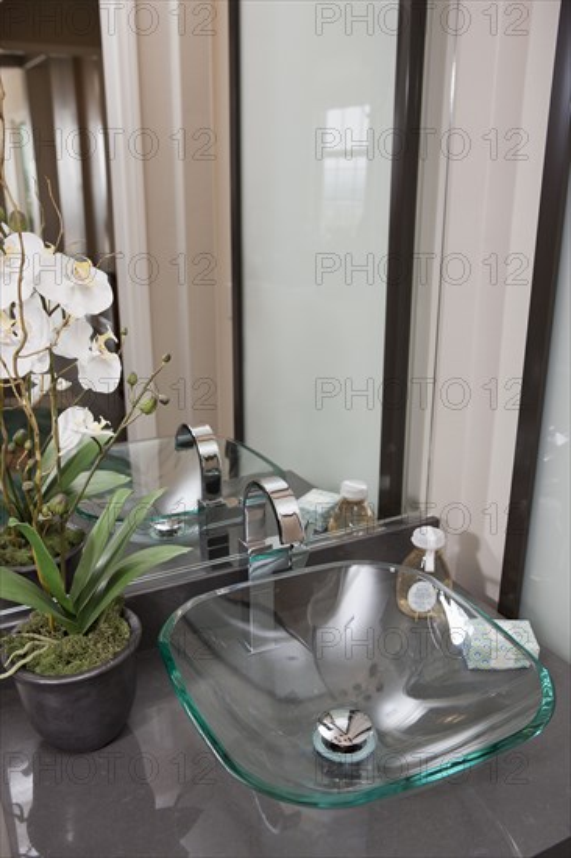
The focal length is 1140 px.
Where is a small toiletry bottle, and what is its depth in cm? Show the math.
Pixel: (425, 562)
Edges: (412, 616), (432, 528)
Size in the image = sqrt((432 - 412)^2 + (616 - 528)^2) = 90 px
True size ≈ 11.3 cm
Depth = focal length * true size / size in the image = 1140 * 11.3 / 90 = 143.1 cm
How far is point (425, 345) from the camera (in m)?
1.551
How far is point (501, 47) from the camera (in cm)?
138.2
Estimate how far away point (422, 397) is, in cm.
157.0
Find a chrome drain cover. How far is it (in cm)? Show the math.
Pixel: (345, 735)
Edges: (315, 730), (375, 738)
Size in the image = sqrt((375 - 315)^2 + (738 - 730)^2) = 61 px
True size ≈ 6.4 cm
Depth = focal length * true size / size in the image = 1140 * 6.4 / 61 = 119.6 cm
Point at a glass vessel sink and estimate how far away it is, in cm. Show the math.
Pixel: (347, 684)
Edges: (166, 665), (553, 705)
Size in the image = sqrt((553 - 166)^2 + (705 - 665)^2) = 389 px
True size ≈ 44.1 cm
Depth = focal length * true size / size in the image = 1140 * 44.1 / 389 = 129.2 cm
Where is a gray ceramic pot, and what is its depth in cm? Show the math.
Pixel: (83, 699)
Edges: (36, 729), (134, 668)
Size in the image = sqrt((134 - 36)^2 + (729 - 668)^2) = 115 px
True size ≈ 12.0 cm
Depth = focal length * true size / size in the image = 1140 * 12.0 / 115 = 119.0 cm
